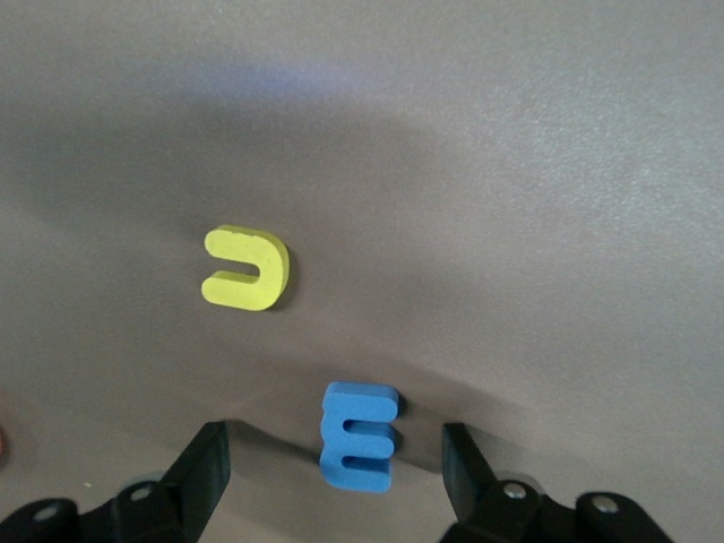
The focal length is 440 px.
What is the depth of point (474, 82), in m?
0.115
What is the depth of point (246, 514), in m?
0.157
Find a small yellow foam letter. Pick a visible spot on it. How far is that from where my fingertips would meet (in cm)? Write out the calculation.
Where the fingertips would meet: pixel (335, 432), depth ≈ 16.4 cm
Small yellow foam letter: pixel (242, 291), depth ≈ 12.6 cm
Forward = object depth - fingertip depth = 12.6 - 16.4 = -3.8 cm
Right of the fingertips ≈ -2.4 cm
Down from the fingertips ≈ -5.5 cm
Straight-line distance = √(forward² + right² + down²) = √((-3.8)² + (-2.4)² + (-5.5)²) = 7.1 cm
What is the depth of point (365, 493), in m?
0.151
